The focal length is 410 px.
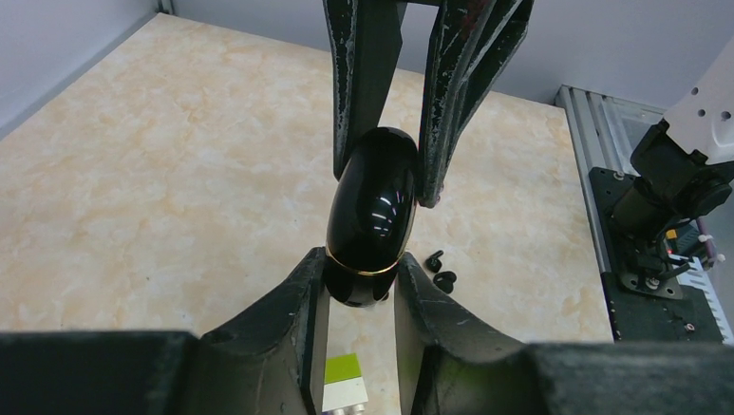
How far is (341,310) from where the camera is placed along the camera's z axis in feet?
1.284

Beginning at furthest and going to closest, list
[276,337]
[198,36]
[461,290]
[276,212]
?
1. [198,36]
2. [276,212]
3. [461,290]
4. [276,337]

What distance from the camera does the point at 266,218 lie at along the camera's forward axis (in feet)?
1.467

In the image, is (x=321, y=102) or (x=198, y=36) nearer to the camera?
(x=321, y=102)

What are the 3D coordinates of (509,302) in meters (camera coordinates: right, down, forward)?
(0.147, 0.098, 0.425)

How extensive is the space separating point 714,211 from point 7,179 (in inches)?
34.25

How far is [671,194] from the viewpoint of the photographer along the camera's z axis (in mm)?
410

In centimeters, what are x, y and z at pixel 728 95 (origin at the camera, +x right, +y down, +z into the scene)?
(30.7, -9.5, 35.1)

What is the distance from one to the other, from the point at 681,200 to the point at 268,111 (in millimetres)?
493

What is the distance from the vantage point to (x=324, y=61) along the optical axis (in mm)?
670

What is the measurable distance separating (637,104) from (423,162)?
768 mm

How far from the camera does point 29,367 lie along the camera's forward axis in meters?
0.032

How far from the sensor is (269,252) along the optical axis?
420 mm

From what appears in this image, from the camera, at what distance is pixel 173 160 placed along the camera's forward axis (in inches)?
19.00

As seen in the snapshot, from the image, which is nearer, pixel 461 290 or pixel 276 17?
pixel 461 290

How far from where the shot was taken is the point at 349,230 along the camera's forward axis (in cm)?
11.1

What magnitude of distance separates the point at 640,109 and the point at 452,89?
75.6cm

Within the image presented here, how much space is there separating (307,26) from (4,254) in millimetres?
562

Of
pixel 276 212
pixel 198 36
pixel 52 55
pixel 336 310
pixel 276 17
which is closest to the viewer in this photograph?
pixel 336 310

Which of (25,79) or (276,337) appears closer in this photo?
(276,337)

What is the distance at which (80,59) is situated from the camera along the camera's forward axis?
1.908ft

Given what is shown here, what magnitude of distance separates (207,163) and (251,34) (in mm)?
318

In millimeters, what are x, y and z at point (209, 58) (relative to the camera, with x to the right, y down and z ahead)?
(-244, -231, 628)
